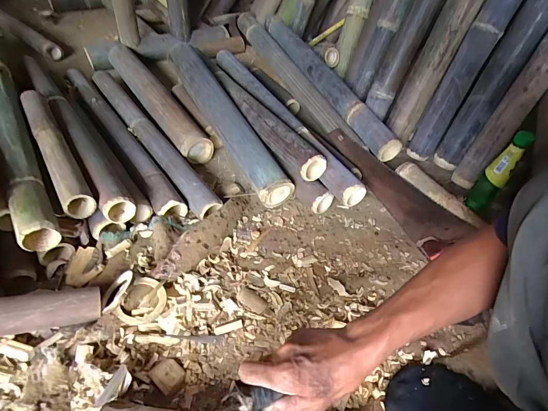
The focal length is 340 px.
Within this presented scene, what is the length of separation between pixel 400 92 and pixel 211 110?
46.2cm

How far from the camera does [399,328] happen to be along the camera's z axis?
0.37 m

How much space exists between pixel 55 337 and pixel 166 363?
174 millimetres

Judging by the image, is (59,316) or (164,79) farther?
(164,79)

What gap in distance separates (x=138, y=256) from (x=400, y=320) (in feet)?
1.51

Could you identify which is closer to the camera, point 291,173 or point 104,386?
point 104,386

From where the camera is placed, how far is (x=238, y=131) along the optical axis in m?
0.75

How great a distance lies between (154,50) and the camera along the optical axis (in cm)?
114.3

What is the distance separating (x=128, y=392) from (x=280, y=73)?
0.89m

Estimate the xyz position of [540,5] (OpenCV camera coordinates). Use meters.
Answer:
(0.535, -0.400, 0.670)

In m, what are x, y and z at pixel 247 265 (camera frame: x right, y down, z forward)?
(-0.049, 0.112, 0.629)

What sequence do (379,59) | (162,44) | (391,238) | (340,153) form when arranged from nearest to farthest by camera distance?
(391,238)
(340,153)
(379,59)
(162,44)

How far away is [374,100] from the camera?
0.83 metres

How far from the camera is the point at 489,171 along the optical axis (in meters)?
0.67

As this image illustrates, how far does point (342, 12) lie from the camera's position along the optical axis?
4.824 ft

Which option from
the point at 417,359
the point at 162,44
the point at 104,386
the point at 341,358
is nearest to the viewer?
the point at 341,358

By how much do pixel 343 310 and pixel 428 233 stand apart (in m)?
0.25

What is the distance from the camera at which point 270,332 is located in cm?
54.1

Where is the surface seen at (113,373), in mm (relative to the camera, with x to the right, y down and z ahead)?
(-223, 235, 471)

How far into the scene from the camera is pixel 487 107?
2.543ft

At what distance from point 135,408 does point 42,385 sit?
0.470ft

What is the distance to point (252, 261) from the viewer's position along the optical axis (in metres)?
0.64

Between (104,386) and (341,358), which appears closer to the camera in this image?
(341,358)
